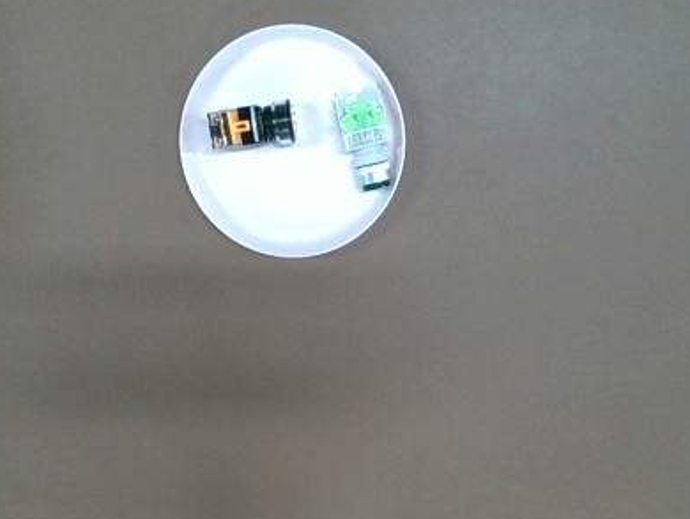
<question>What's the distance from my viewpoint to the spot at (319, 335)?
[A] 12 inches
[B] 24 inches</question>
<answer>B</answer>
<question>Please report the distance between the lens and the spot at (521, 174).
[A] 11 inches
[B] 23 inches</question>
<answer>B</answer>
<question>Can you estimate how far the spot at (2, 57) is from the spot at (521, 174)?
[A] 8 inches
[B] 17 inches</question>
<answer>B</answer>
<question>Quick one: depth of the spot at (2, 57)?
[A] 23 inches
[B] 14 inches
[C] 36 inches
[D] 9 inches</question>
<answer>A</answer>
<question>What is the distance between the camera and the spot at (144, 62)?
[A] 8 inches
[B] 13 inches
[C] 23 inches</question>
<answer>C</answer>
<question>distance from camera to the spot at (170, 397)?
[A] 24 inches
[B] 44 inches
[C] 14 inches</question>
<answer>A</answer>
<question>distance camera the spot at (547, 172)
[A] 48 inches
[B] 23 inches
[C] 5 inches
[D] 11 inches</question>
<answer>B</answer>
